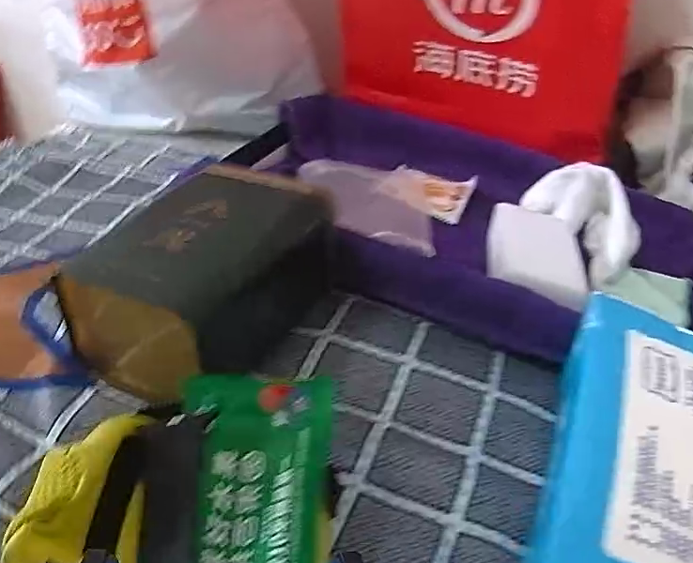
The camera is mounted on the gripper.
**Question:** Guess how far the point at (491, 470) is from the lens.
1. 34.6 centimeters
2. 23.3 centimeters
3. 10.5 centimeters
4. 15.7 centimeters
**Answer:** 2.

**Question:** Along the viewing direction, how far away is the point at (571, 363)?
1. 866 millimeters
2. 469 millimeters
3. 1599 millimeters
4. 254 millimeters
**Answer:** 4.

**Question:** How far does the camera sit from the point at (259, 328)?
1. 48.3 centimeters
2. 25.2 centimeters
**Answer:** 2.

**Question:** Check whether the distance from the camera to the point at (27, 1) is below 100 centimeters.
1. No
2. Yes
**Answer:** 2.

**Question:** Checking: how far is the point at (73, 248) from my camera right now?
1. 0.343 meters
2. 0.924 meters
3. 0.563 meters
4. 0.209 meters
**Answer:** 1.

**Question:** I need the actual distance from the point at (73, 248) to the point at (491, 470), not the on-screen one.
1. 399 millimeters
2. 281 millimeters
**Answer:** 2.

